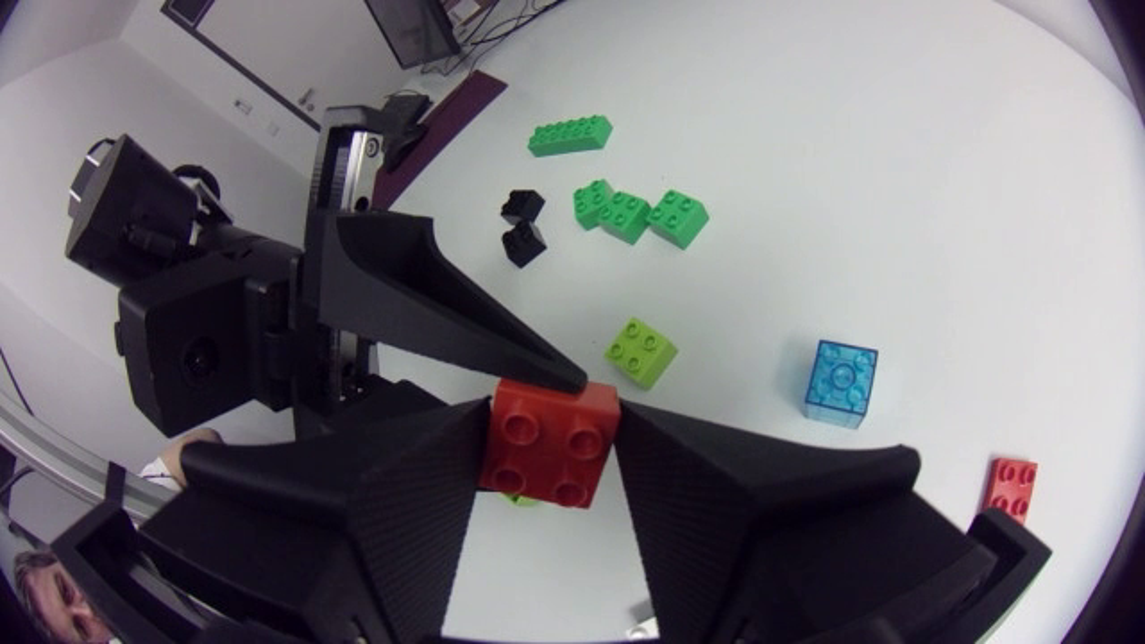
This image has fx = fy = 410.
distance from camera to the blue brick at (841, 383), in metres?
0.146 m
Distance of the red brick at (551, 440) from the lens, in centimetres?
9.8 cm
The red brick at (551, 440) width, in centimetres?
3.1 cm
